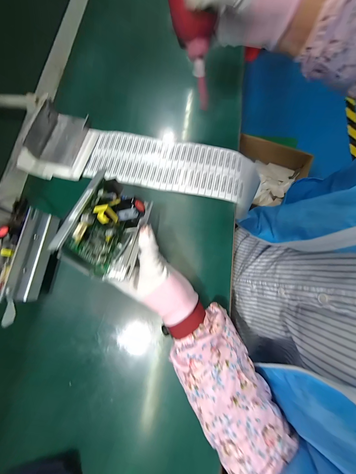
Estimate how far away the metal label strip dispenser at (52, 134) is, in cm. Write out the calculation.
Opposite edges: (71, 116), (41, 178)
Physical size ≈ 13.1 cm
Apparent size = sqrt((71 - 41)^2 + (178 - 116)^2) = 69 px
Focal length ≈ 190 px
Distance from the camera = focal length * physical size / apparent size = 190 * 13.1 / 69 = 36.1 cm
